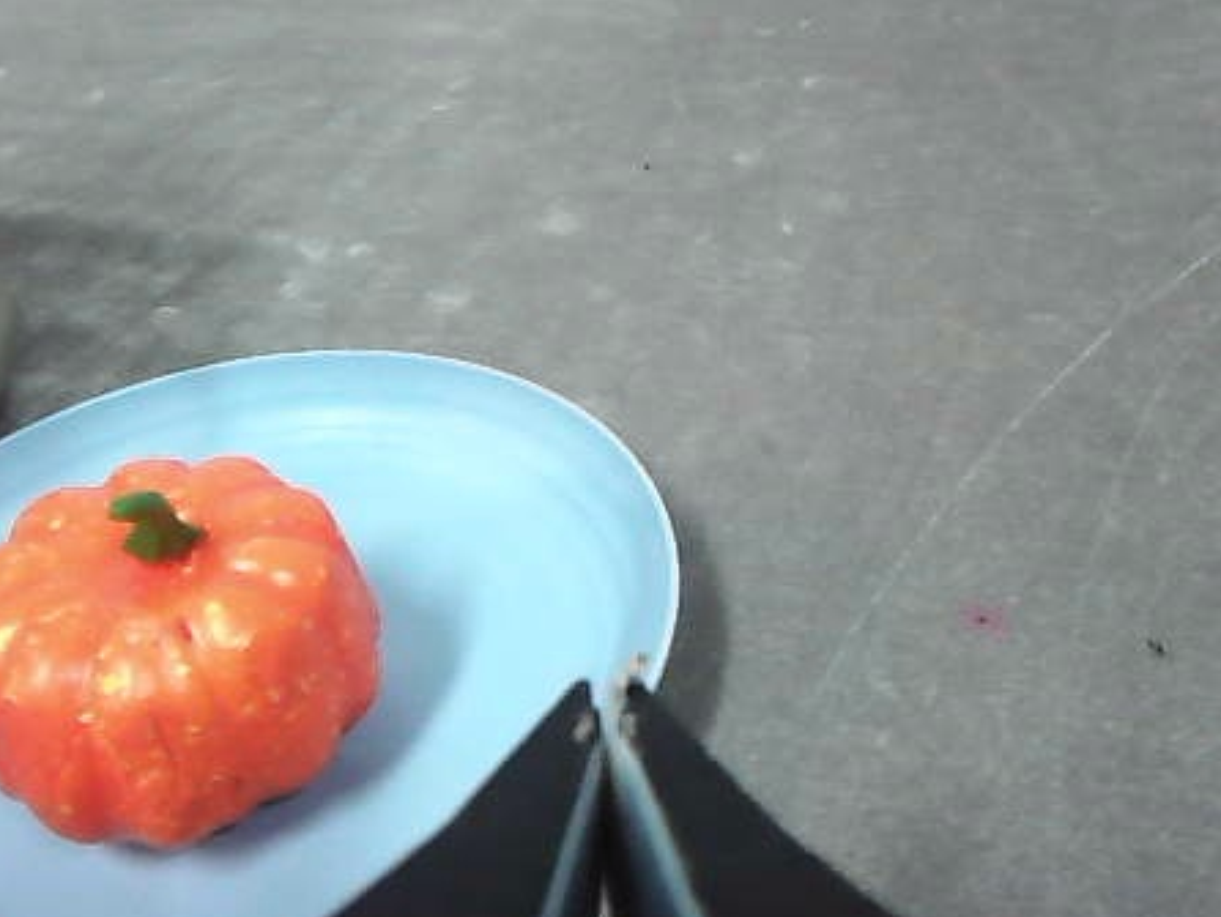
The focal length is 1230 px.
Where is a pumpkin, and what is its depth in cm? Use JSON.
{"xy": [171, 644], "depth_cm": 22.0}
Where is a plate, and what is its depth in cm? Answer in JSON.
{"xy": [505, 505], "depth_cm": 32.0}
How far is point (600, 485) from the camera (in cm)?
30.8
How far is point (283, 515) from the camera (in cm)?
24.7
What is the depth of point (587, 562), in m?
0.300
